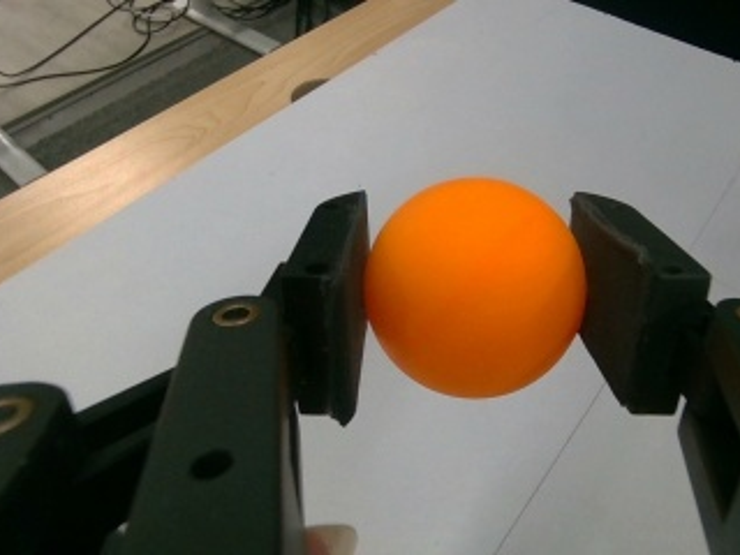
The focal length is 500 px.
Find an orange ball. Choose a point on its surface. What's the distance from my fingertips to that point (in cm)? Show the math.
Where the fingertips would meet: at (458, 255), depth ≈ 10.8 cm
Orange ball: at (475, 278), depth ≈ 9.1 cm
Forward = object depth − fingertip depth = 9.1 − 10.8 = -1.7 cm
Right of the fingertips ≈ 0.2 cm
Down from the fingertips ≈ 0.5 cm
Distance = √(forward² + right² + down²) = √((-1.7)² + 0.2² + 0.5²) = 1.8 cm
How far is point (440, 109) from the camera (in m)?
0.392
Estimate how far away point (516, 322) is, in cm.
9.1
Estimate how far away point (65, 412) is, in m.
0.062
